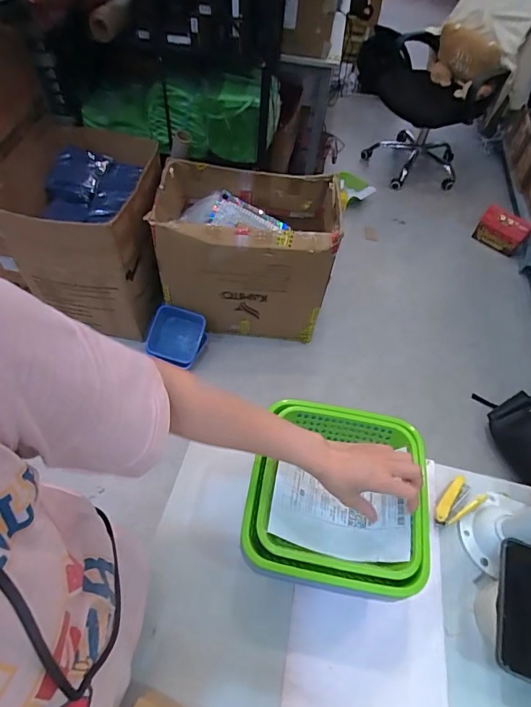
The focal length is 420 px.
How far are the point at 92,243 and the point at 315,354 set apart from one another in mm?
926

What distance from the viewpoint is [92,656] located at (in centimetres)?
33.8

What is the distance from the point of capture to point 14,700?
8.77 inches

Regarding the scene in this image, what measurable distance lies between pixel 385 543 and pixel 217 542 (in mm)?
233

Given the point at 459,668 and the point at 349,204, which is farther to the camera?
the point at 349,204

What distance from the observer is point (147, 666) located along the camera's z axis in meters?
0.517

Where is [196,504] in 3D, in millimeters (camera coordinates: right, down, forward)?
(-105, 231, 638)

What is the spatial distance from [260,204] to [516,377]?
3.998ft

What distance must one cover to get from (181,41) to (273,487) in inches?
55.29

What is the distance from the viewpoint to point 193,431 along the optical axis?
452 millimetres

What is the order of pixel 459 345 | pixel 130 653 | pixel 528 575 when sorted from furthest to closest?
pixel 459 345
pixel 528 575
pixel 130 653

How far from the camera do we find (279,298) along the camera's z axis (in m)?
1.534

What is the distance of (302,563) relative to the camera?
1.570ft

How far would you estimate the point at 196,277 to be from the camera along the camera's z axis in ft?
4.861

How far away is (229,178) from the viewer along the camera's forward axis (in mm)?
1494

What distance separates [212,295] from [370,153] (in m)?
1.694

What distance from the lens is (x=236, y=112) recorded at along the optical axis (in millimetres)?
1443

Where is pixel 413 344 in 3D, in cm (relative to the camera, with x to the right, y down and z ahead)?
(62.7, -3.8, 177.4)

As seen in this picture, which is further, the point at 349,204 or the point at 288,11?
the point at 349,204

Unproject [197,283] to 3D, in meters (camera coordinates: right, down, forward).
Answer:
(-0.245, -0.253, 1.500)

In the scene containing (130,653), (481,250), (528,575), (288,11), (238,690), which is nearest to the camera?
(130,653)

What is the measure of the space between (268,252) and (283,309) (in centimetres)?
29.1

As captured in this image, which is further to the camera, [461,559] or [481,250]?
[481,250]
